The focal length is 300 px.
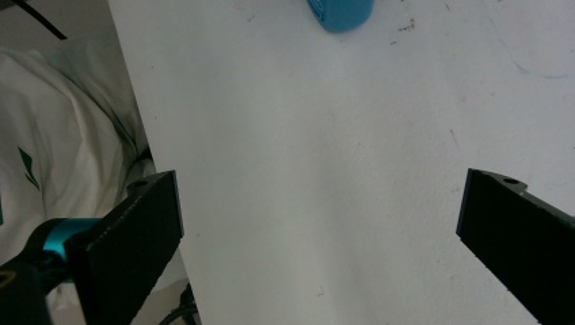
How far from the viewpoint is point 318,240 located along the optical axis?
0.765 feet

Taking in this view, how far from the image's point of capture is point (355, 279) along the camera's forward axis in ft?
0.746

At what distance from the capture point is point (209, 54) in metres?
0.259

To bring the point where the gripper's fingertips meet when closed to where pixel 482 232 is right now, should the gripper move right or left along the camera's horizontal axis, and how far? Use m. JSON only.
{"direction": "right", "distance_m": 0.048}

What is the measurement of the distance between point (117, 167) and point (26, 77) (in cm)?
13.8

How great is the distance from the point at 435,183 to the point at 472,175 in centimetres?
14.9

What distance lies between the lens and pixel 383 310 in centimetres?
22.3

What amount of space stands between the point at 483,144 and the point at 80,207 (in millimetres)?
422

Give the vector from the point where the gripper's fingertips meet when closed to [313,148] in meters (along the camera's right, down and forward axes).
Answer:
(0.013, -0.018, 0.127)

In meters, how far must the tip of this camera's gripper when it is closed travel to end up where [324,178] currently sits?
0.126

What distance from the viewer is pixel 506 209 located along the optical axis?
0.249ft

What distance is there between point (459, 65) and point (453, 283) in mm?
168

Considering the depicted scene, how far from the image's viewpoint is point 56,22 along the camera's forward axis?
3.677ft

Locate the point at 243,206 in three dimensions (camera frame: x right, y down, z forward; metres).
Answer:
(-0.036, 0.037, 0.243)

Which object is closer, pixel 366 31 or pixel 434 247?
pixel 434 247

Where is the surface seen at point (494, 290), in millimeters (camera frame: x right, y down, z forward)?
(152, 94, 215)

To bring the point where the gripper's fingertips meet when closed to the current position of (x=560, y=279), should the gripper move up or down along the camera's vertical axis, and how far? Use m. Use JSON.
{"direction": "down", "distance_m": 0.019}

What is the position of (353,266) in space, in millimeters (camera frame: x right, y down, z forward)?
(51, 81, 228)

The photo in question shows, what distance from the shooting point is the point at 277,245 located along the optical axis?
0.237m

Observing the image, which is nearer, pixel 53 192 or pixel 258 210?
pixel 258 210

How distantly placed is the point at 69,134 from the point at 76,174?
0.048 metres

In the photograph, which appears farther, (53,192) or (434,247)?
(53,192)

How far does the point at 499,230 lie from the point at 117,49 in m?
0.470

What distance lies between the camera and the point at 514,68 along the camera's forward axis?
0.741 feet

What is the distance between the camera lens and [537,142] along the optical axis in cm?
21.9
